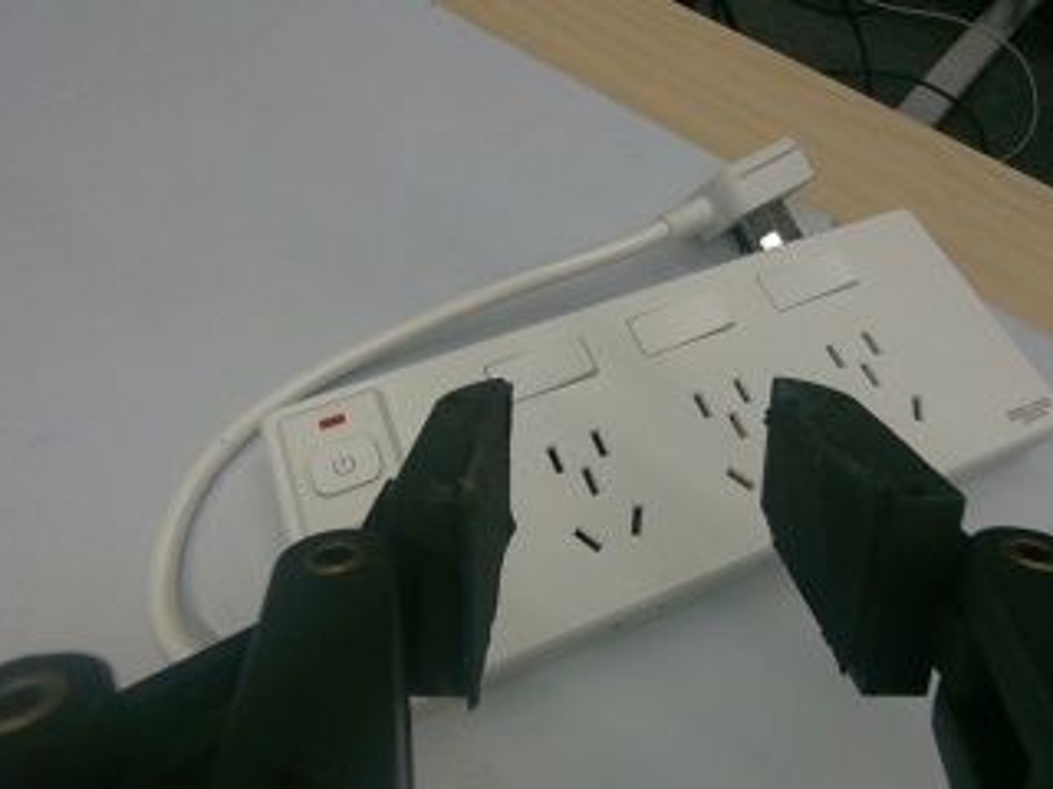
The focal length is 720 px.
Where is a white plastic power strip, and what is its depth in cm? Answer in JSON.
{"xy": [844, 310], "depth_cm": 21.5}
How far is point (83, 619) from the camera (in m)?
0.189
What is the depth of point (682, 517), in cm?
18.4
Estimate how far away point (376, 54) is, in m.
0.297
